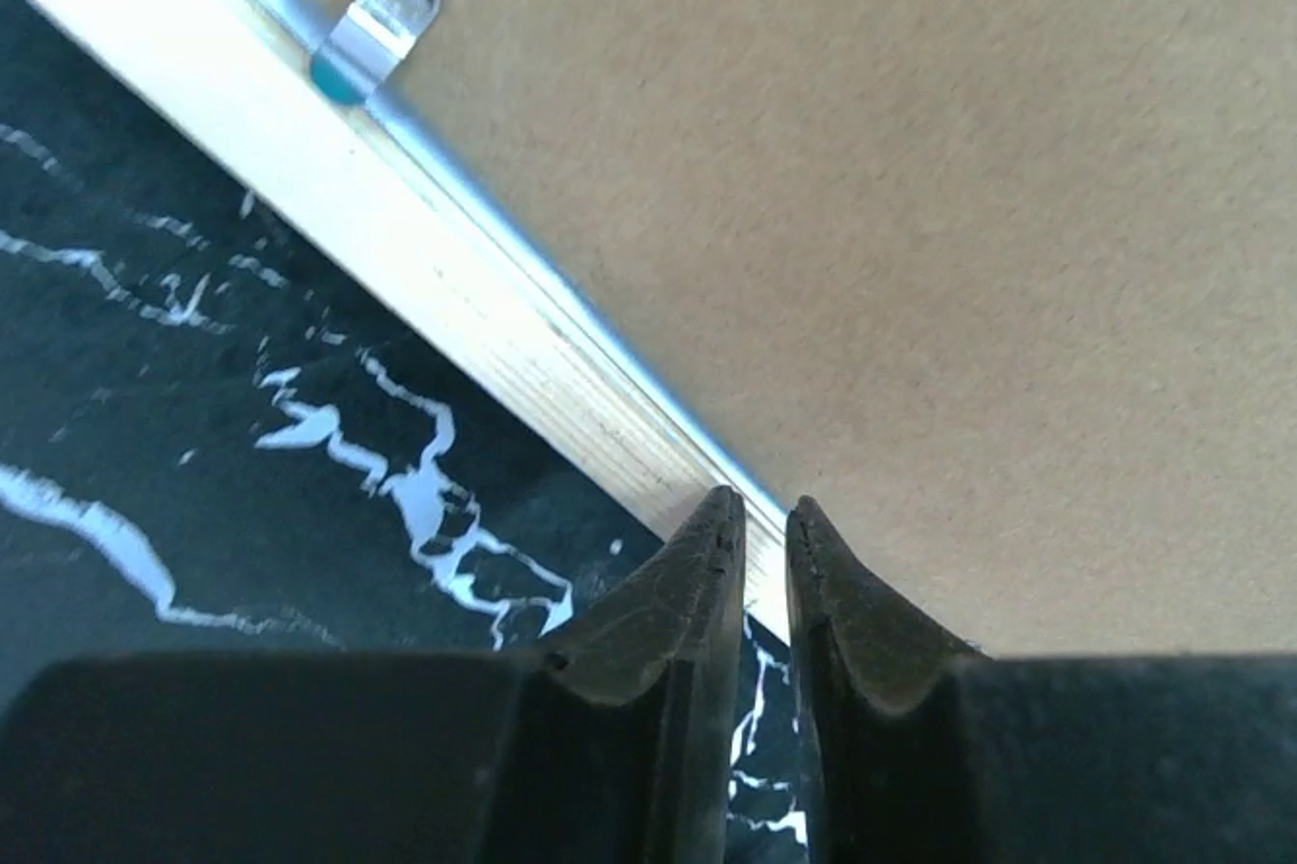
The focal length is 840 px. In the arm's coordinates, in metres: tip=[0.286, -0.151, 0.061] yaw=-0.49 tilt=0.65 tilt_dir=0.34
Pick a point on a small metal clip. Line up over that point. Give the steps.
Small metal clip: at (346, 49)
Where the gripper would land: (731, 474)
Gap right in the picture: about -0.053 m
Gap up in the picture: about 0.075 m
Picture right, in the arm's axes = (cos(yaw), sin(yaw)) = (cos(-0.49), sin(-0.49)) = (0.882, -0.471)
Picture up, in the arm's axes = (-sin(yaw), cos(yaw)) = (0.471, 0.882)
Move = gap right * picture right + gap up * picture up = -0.053 * (0.882, -0.471) + 0.075 * (0.471, 0.882) = (-0.011, 0.091) m
New position = tip + move = (0.286, -0.151) + (-0.011, 0.091) = (0.275, -0.060) m
Length of the move = sqrt((-0.011)^2 + 0.091^2) = 0.092 m
Already lined up (within 0.02 m)? 0.092 >= 0.02, so no
